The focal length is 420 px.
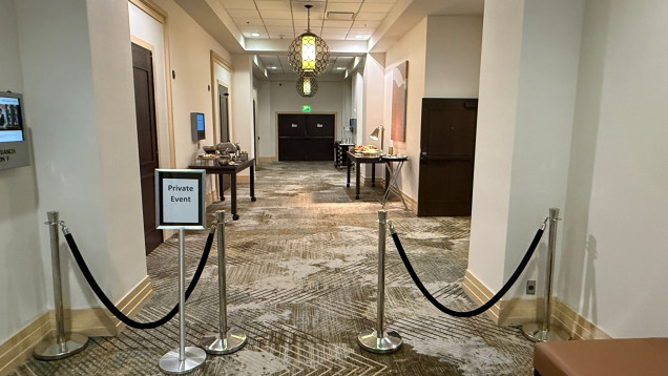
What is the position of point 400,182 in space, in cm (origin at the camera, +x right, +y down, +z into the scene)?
(124, -11, 778)

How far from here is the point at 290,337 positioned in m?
2.78

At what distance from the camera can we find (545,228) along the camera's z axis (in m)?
2.88

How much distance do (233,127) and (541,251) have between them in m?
8.23

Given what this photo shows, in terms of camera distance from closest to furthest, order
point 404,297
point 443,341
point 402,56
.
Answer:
point 443,341, point 404,297, point 402,56

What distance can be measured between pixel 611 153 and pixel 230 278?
3.09 metres

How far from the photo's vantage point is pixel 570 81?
2816 millimetres

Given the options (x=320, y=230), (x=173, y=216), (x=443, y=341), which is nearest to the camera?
(x=173, y=216)

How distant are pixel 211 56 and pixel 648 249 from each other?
23.5ft

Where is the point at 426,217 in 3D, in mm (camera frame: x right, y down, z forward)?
(1418, 457, 6375)

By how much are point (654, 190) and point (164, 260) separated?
412 centimetres

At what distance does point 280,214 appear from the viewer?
6.50 m

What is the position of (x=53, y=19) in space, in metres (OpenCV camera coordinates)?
(-1.70, -1.02, 2.53)

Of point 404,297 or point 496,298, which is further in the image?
point 404,297

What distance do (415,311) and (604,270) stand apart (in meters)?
1.29

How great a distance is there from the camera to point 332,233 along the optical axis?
542cm

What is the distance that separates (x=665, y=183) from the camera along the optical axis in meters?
2.11

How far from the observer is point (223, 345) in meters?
2.62

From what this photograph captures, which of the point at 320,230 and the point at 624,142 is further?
the point at 320,230

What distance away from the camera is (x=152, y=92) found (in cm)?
474

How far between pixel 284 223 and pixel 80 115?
11.8ft

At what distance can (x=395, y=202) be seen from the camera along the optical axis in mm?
7703

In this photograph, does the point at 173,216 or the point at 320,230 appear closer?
the point at 173,216
